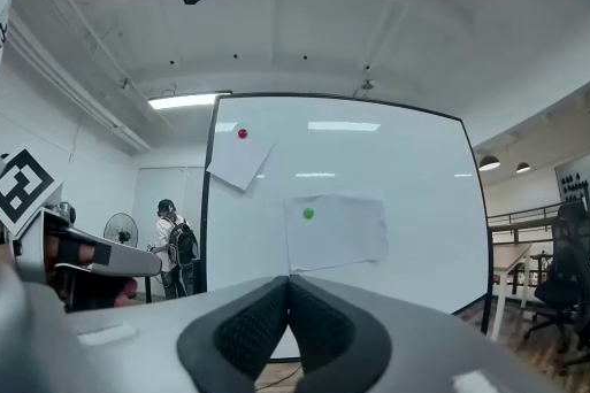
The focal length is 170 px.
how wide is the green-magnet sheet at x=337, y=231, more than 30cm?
no
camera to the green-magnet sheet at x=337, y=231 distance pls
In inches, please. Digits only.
18.7
